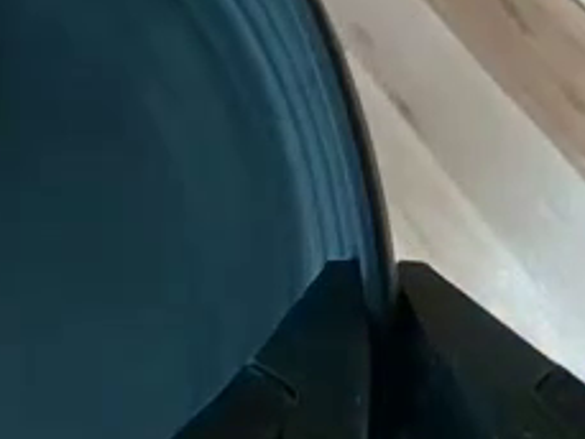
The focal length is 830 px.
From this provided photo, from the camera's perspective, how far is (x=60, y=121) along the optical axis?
0.149 m

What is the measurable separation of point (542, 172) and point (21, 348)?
7.82 inches

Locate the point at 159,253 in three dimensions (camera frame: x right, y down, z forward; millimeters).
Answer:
(-22, 6, 142)

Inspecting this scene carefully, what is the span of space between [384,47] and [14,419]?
0.777 ft

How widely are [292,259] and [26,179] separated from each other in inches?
2.30

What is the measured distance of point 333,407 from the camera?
0.069 m

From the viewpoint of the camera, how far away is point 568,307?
0.293 metres

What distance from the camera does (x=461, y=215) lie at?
326mm

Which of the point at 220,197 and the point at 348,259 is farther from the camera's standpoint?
the point at 220,197

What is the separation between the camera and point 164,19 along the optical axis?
0.435ft

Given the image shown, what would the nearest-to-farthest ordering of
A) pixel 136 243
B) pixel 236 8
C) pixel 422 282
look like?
1. pixel 422 282
2. pixel 236 8
3. pixel 136 243

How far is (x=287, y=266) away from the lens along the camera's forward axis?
0.416ft

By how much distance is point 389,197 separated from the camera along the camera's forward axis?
0.357 meters

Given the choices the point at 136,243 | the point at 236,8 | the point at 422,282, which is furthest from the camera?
the point at 136,243

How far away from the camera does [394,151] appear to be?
0.352m

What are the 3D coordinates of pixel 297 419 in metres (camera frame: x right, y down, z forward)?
(0.000, 0.016, 0.067)

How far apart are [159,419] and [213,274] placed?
0.090 feet

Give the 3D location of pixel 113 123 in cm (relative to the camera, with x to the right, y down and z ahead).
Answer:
(-3.1, -1.7, 14.3)

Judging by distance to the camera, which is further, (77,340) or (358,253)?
(77,340)

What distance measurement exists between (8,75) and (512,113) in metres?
0.198

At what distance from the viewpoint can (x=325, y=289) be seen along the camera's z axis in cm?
9.6

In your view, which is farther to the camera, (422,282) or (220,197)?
(220,197)

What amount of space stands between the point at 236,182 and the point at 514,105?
0.192 metres
